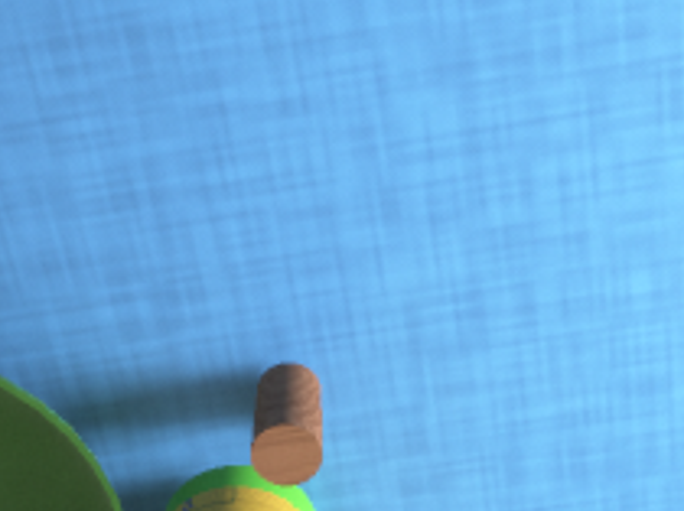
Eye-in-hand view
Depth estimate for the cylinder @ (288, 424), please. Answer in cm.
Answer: 32.7cm
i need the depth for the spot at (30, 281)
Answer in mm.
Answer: 352mm
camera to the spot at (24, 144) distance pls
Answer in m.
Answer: 0.330m
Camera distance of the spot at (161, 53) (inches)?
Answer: 12.6in
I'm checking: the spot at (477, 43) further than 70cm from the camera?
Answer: no
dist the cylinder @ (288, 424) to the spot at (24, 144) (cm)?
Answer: 14.3cm
